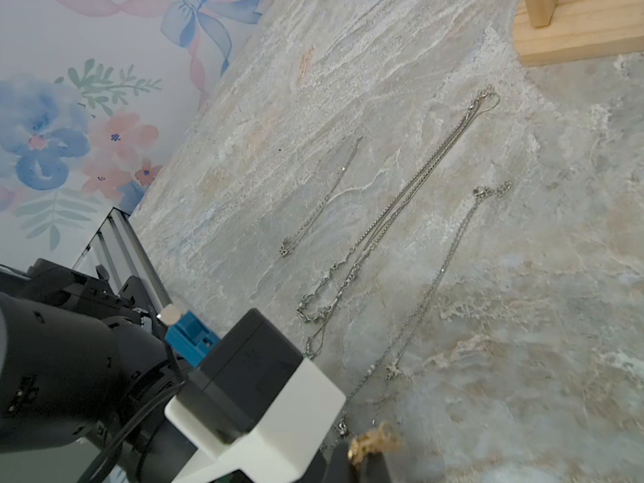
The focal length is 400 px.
The spot at pixel <252, 460> is less than 20cm from camera, true? Answer: Yes.
What's the depth to the spot at pixel <235, 414> in centimeters? Answer: 12.7cm.
If you stretched a string from the spot at pixel <642, 212> straight to the spot at pixel <68, 129>, how long would it be in centimeters? Answer: 71.7cm.
How much extra depth does the spot at pixel <368, 56> have over the spot at pixel <642, 212> in centimeters? Answer: 22.3cm.
How far is the spot at pixel <235, 414> located from the spot at pixel <368, 56> in centimeters? Answer: 38.9cm.
Guess how far the spot at pixel <242, 325> is from the lens. Give it in centimeters. Answer: 13.8cm.
Distance of the spot at pixel <242, 325> relative to the spot at pixel <207, 187> in centimeters? Answer: 43.4cm.
